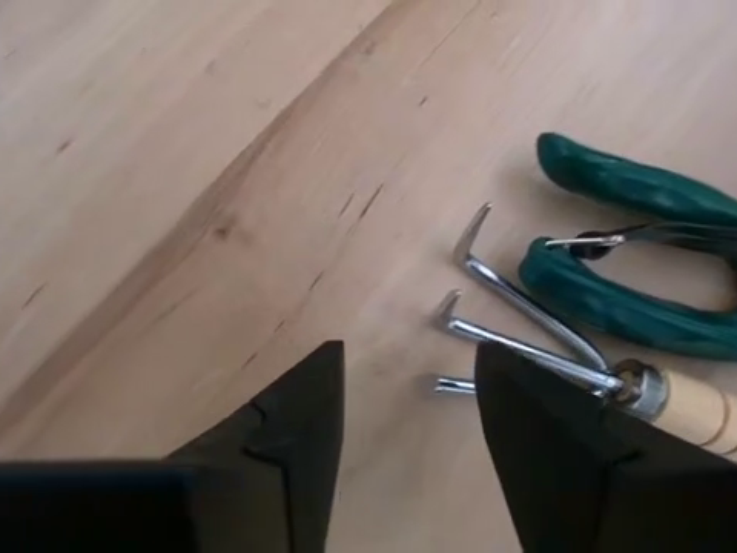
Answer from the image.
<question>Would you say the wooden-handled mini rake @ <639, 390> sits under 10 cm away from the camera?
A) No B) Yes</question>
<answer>A)</answer>
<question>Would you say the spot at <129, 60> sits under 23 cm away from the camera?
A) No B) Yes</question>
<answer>B)</answer>
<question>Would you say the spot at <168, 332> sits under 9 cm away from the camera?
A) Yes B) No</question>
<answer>B)</answer>
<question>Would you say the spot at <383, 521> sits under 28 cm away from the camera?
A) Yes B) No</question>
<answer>A)</answer>
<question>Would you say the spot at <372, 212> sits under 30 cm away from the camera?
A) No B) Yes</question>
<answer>B)</answer>
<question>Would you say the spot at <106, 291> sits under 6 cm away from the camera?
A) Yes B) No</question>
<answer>B)</answer>
